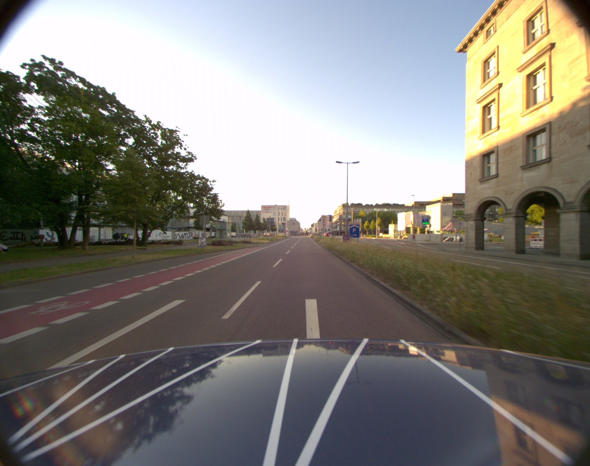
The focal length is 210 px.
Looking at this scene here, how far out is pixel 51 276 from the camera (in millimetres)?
8746

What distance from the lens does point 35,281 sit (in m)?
7.65

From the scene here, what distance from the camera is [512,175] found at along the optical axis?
15.8 metres

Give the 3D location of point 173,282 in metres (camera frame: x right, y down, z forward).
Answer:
(-4.45, 1.72, 7.50)

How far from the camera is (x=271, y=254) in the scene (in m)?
16.1

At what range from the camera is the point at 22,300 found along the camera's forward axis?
19.1 ft

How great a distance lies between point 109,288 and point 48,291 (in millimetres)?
1802

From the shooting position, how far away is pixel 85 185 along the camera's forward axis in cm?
1437

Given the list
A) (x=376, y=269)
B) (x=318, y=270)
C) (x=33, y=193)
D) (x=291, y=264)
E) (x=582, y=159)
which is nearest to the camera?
(x=376, y=269)

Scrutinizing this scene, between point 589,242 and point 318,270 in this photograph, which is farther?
point 589,242

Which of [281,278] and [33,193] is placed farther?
[33,193]

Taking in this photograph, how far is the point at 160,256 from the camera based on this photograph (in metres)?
15.4

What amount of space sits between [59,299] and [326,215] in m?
41.9

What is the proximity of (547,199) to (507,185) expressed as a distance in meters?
3.59

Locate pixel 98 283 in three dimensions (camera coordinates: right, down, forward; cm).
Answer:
(-731, 180, 768)

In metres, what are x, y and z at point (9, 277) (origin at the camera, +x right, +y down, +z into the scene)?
(-11.79, 1.73, 8.52)

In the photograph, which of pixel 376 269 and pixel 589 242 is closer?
pixel 376 269

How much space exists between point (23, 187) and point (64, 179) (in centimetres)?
382

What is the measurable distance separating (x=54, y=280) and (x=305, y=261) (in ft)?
35.3

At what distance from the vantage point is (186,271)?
9.91 m

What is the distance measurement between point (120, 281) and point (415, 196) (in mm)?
43679

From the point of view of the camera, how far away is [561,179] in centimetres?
1276

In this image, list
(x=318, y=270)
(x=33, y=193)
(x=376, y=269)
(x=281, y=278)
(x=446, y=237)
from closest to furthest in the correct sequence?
(x=376, y=269), (x=281, y=278), (x=318, y=270), (x=33, y=193), (x=446, y=237)
